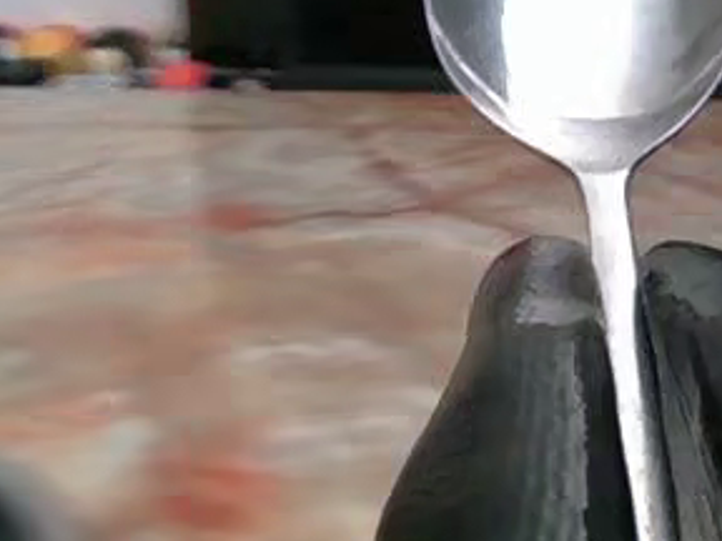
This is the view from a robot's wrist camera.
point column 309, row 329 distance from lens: 45 cm.
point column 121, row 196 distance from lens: 65 cm.
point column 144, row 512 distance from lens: 33 cm.
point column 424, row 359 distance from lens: 42 cm.
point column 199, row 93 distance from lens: 96 cm.
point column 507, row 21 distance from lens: 12 cm.
